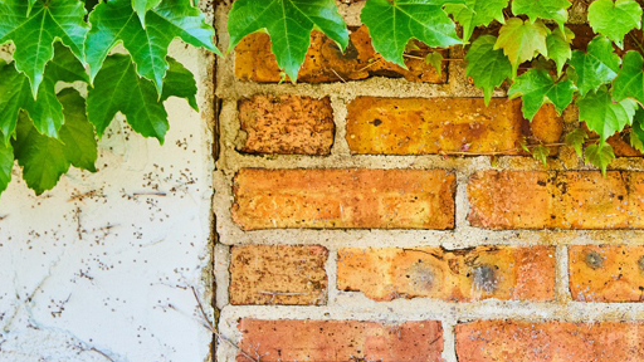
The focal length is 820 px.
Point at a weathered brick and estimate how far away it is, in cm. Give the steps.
Position in the image: (342, 199)
Edge pixels: (237, 199), (453, 199)
Span in pixels = 453 − 237 = 216 px
True span ≈ 20.3 cm
Distance = focal length × true span / span in pixels = 820 × 20.3 / 216 = 77.1 cm
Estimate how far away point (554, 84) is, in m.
0.708
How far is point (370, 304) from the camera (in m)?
0.775
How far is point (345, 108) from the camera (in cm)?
76.2
